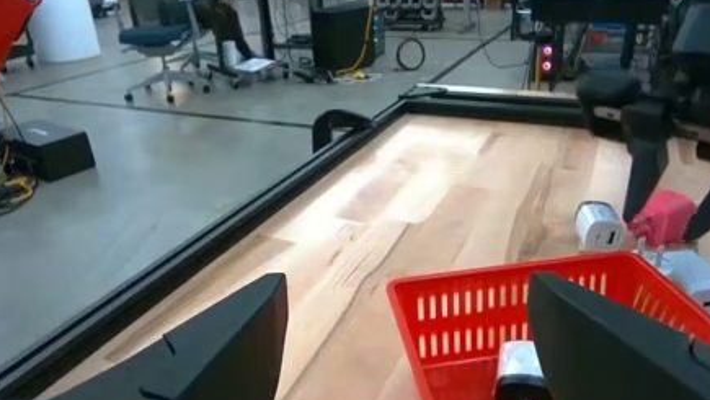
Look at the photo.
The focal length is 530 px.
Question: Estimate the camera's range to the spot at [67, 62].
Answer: 4892 mm

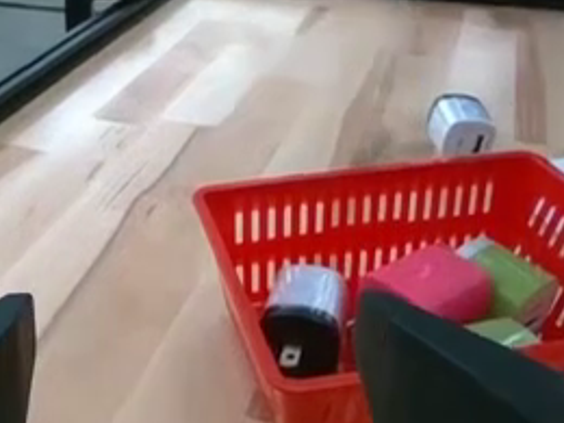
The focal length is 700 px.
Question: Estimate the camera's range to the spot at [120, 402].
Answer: 266 mm

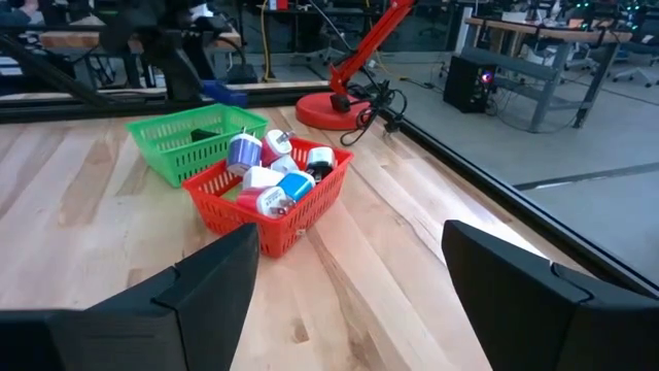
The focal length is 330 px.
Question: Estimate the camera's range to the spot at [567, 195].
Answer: 2024 mm

